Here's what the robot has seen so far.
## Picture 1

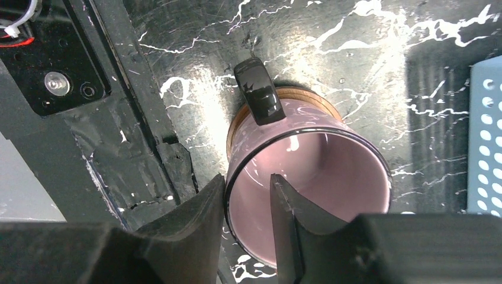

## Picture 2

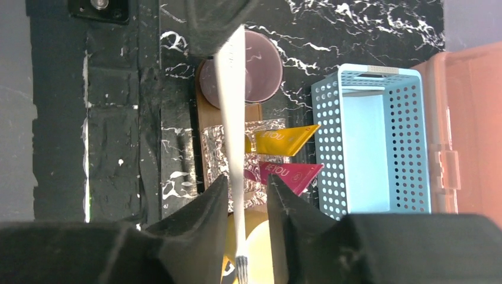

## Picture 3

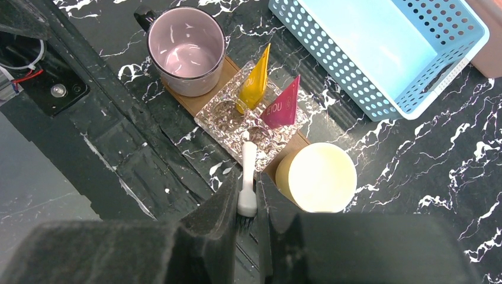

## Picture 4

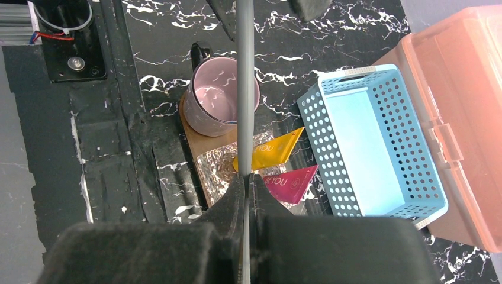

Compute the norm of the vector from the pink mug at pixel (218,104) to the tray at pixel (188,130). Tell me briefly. Close to 6.2 cm.
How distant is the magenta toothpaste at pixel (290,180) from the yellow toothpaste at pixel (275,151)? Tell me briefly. Estimated: 3.7 cm.
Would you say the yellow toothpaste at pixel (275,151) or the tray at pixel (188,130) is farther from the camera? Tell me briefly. The tray is more distant.
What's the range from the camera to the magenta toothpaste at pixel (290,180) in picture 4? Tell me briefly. Around 28.2 cm.
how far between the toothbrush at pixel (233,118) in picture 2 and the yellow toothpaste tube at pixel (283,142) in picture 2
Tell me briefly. Roughly 14.4 cm.
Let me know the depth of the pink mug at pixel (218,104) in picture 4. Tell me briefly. 39.3 cm.
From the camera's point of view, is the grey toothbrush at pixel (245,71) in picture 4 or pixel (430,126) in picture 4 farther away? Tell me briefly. Probably pixel (430,126) in picture 4.
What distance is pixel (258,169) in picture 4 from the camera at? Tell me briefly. It's about 32.8 cm away.
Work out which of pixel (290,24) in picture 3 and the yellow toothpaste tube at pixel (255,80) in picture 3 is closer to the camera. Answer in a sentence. That would be the yellow toothpaste tube at pixel (255,80) in picture 3.
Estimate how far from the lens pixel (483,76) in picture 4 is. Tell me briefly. I'd say 39.9 cm.
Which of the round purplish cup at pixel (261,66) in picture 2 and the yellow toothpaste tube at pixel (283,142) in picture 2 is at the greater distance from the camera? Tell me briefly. I'd go with the round purplish cup.
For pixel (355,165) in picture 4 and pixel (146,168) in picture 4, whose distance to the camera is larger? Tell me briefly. Pixel (355,165) in picture 4.
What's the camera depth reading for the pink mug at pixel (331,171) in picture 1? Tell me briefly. 20.4 cm, roughly.
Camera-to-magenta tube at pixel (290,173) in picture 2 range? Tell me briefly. Approximately 28.1 cm.
